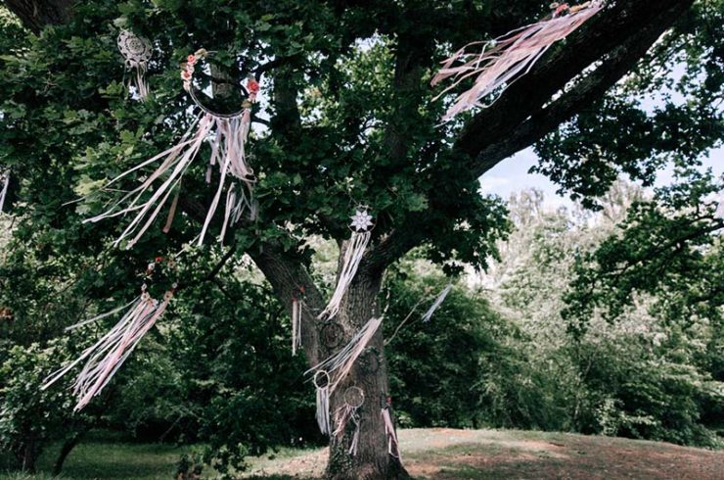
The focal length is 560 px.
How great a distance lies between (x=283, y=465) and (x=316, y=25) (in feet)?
27.2

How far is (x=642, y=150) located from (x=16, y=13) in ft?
26.2

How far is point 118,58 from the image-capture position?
4.78m

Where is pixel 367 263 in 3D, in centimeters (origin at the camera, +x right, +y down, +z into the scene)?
(7, 28, 673)

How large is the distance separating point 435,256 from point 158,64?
3419 millimetres

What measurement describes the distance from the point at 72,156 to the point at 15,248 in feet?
8.33

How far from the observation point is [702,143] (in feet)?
25.5

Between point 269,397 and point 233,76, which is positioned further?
point 269,397

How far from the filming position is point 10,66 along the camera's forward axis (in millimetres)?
5043

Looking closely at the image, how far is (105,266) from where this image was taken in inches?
234

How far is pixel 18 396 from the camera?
310 inches

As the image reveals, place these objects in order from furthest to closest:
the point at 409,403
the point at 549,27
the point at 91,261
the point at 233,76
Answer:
the point at 409,403, the point at 91,261, the point at 233,76, the point at 549,27

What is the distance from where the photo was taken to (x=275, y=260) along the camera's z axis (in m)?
6.75

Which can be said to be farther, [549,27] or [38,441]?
[38,441]

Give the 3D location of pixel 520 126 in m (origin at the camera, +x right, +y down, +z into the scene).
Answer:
(1.86, -1.33, 6.55)

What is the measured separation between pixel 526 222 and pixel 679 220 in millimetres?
32615

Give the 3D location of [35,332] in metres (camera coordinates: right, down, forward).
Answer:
(-6.18, 1.75, 10.52)

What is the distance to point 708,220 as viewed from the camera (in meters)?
10.1

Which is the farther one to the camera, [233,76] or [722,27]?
[722,27]

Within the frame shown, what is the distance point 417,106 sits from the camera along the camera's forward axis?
5.43 m

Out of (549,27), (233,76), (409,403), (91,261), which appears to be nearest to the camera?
(549,27)

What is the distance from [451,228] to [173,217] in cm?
258

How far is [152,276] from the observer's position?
539 centimetres
